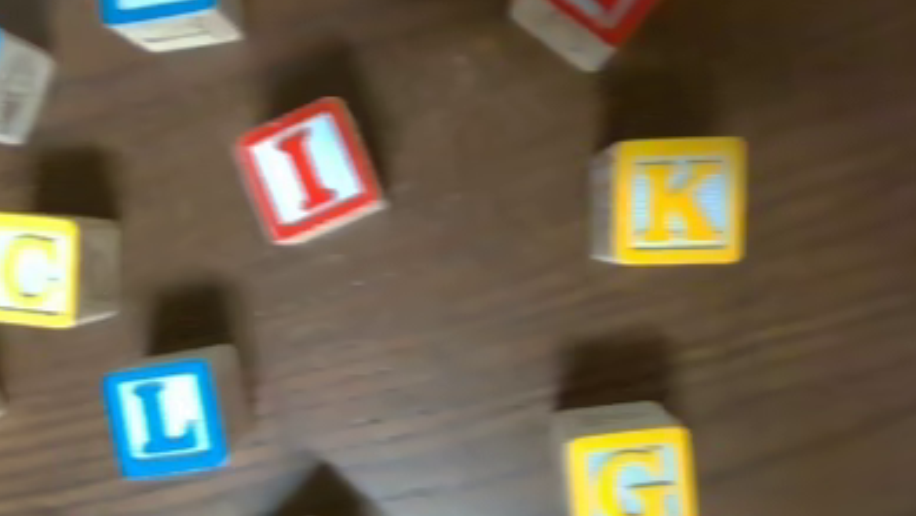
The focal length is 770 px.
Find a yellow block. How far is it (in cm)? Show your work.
Position in the image: (679, 175)
Edge pixels: (613, 201), (745, 201)
Size in the image = 745 - 613 = 132 px
Actual size ≈ 3.1 cm
Depth = focal length * actual size / size in the image = 770 * 3.1 / 132 = 18.1 cm
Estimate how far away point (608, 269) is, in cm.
22.0
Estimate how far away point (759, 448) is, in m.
0.222
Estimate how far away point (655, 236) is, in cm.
18.8
